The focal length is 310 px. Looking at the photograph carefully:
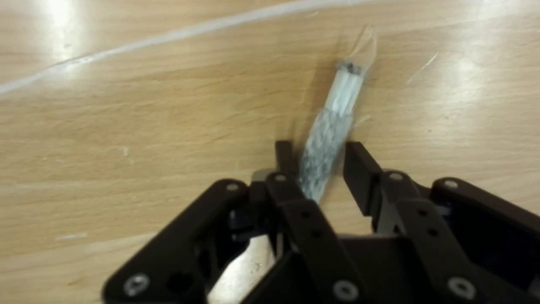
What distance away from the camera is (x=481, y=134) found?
6.33 inches

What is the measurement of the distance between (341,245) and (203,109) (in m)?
0.10

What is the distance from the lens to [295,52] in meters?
0.15

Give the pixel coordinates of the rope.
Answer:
(328, 131)

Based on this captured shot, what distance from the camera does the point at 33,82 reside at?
0.16 metres

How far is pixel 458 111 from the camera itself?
158 millimetres

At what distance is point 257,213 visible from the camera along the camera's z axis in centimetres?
12.0

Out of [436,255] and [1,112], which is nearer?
[436,255]

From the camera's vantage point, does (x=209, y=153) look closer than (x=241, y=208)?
No

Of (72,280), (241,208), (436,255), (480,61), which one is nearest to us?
(436,255)

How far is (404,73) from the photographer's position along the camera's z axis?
0.15 meters

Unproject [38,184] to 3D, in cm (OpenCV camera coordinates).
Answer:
(-13.0, 2.0, 17.1)

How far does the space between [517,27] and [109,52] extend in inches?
7.78

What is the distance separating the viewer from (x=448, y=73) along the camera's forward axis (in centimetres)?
15.3

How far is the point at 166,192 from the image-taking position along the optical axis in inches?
6.81

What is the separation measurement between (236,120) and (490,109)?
0.13 metres

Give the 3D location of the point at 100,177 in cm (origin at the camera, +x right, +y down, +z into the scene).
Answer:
(-9.5, 1.6, 17.0)

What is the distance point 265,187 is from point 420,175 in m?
0.10
